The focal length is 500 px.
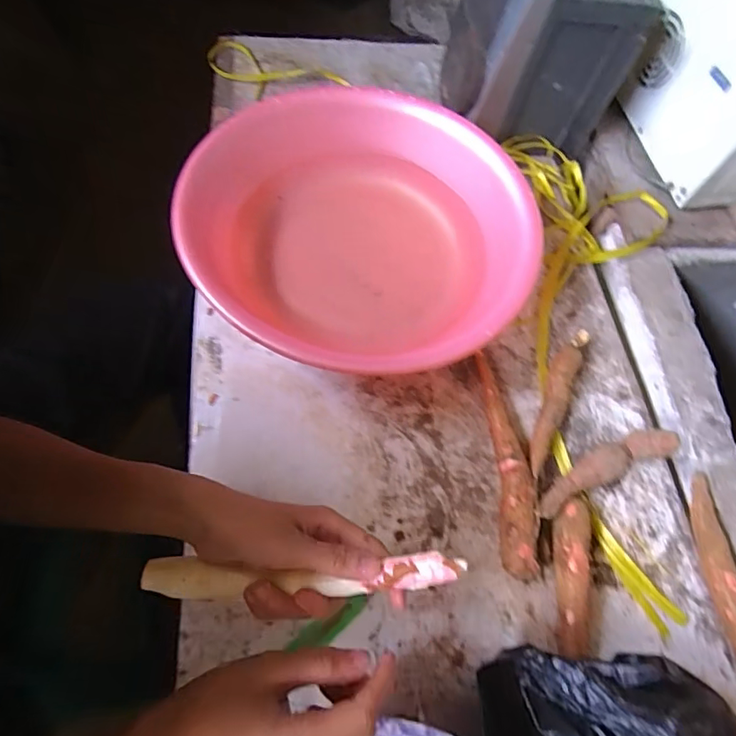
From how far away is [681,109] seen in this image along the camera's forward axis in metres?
0.727

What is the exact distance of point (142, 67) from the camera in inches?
49.11

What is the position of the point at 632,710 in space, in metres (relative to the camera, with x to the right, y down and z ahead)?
(0.192, 0.248, 0.383)

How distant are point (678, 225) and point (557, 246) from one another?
17.8 cm

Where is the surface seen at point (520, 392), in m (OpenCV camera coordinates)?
(0.187, 0.028, 0.619)

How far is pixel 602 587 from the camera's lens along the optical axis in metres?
0.536

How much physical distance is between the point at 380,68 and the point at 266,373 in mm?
616

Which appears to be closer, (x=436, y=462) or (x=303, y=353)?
(x=303, y=353)

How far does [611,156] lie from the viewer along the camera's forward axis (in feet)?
2.555

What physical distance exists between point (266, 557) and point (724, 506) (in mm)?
518

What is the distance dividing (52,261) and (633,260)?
1.157 meters

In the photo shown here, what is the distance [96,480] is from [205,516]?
0.314ft

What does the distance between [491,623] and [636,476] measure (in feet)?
0.789

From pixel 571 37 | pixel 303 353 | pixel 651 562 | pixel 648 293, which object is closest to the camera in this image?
pixel 303 353

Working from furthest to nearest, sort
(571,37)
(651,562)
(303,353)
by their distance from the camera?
1. (571,37)
2. (651,562)
3. (303,353)

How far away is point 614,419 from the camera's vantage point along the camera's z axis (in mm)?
621

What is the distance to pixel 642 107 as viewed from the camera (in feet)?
2.531

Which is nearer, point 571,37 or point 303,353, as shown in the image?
point 303,353

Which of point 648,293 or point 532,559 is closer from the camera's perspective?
point 532,559

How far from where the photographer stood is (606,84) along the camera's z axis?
686mm

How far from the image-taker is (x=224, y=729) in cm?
30.0

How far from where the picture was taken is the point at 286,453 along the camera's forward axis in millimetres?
559

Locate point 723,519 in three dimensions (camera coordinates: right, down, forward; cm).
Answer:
(39.1, 16.5, 56.6)
